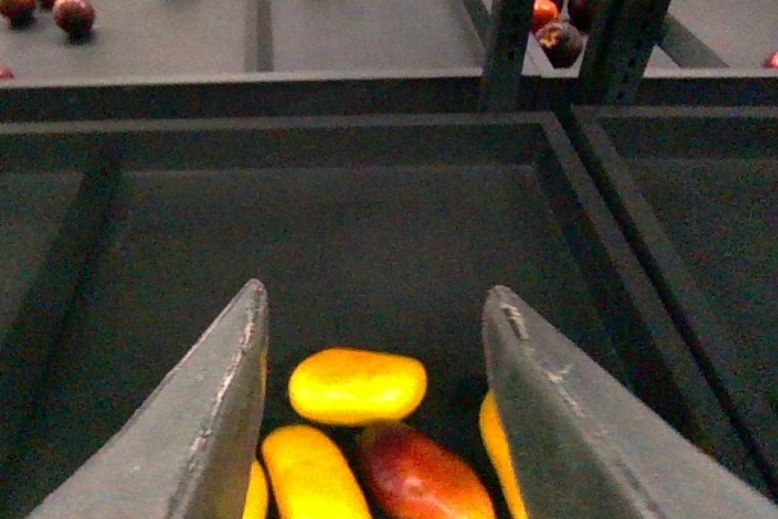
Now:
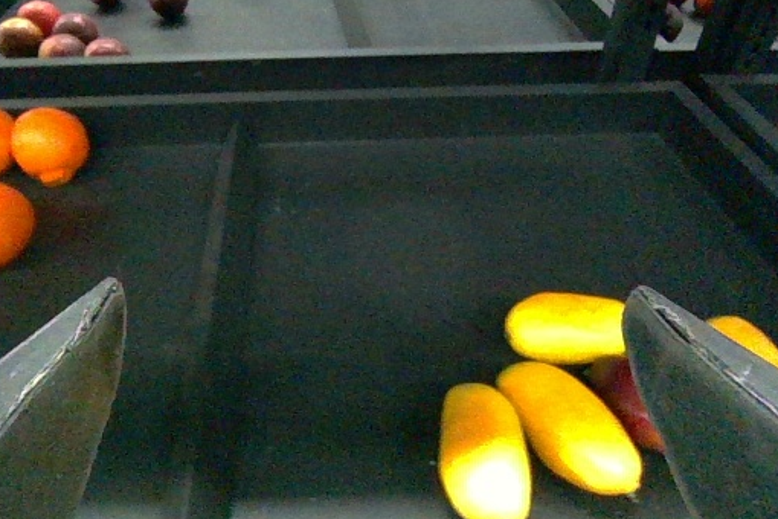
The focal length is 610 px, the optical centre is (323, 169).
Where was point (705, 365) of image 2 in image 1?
on the gripper
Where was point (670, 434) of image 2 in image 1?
on the gripper
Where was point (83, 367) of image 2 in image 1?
on the gripper
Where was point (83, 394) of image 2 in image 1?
on the gripper
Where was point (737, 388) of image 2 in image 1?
on the gripper
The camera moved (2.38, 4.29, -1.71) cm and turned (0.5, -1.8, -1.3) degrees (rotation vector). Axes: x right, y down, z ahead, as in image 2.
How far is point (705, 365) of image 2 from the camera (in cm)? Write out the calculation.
Match in image 1: it moves with the camera, so can't triangulate
Depth by eye ~ 8.0 cm
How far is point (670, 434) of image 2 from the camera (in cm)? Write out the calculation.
Match in image 1: it moves with the camera, so can't triangulate
Depth by eye ~ 8.8 cm
